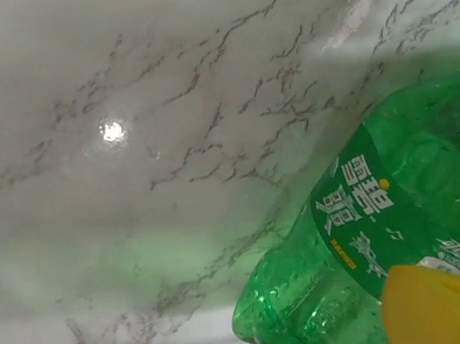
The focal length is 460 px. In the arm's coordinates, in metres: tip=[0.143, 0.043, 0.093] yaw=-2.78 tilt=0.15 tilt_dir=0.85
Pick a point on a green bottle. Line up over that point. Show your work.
Green bottle: at (432, 183)
Going straight down, the gripper lands at: (198, 97)
Error right in the image: about 0.066 m
Error up in the image: about 0.001 m
Image right, in the arm's axes = (cos(yaw), sin(yaw)) = (cos(-2.78), sin(-2.78)) = (-0.935, -0.354)
Image up, in the arm's axes = (-sin(yaw), cos(yaw)) = (0.354, -0.935)
Move = error right * image right + error up * image up = 0.066 * (-0.935, -0.354) + 0.001 * (0.354, -0.935) = (-0.061, -0.024) m
Goal = tip + move = (0.143, 0.043) + (-0.061, -0.024) = (0.082, 0.019) m
Length of the move = sqrt((-0.061)^2 + (-0.024)^2) = 0.066 m
Lined up before moving (within 0.02 m)? 0.066 >= 0.02, so no
